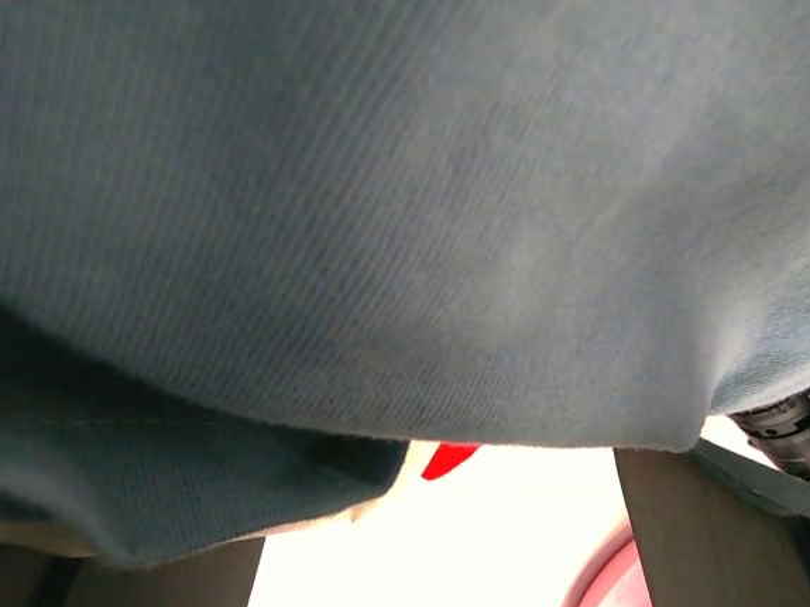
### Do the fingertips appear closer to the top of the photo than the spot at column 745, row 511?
yes

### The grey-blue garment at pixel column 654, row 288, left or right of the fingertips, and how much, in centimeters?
right 2.7

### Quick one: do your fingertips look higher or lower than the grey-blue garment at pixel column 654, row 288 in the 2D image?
lower

